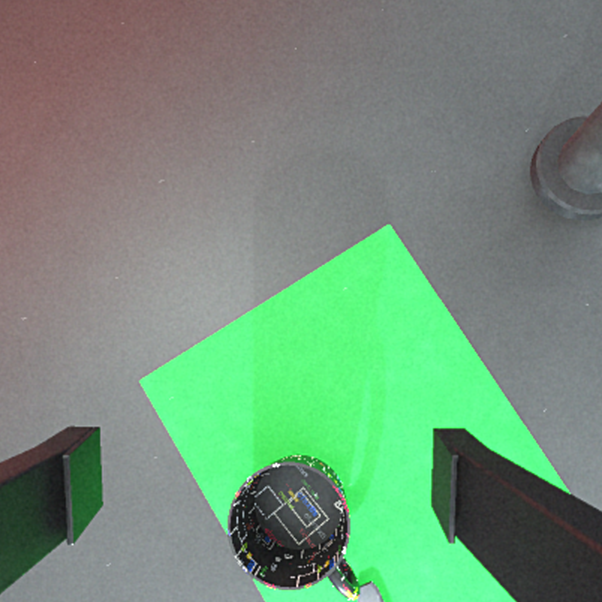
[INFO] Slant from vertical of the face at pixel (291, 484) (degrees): 90 degrees
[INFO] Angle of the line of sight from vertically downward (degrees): 10 degrees
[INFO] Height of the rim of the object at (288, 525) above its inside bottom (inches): 3.4 inches
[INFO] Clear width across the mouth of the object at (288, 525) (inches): 3.3 inches
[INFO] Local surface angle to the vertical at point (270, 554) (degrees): 2 degrees
